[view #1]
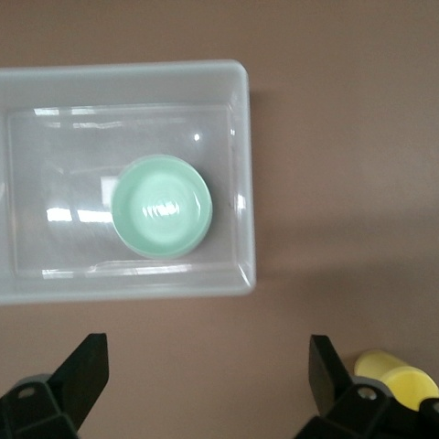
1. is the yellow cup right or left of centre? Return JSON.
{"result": "right"}
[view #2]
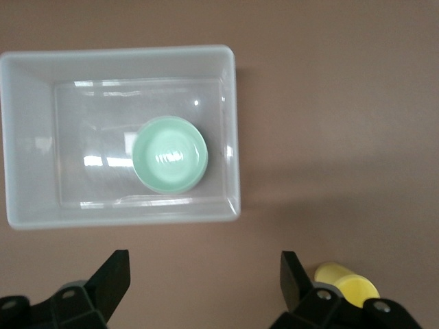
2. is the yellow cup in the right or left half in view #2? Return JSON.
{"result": "right"}
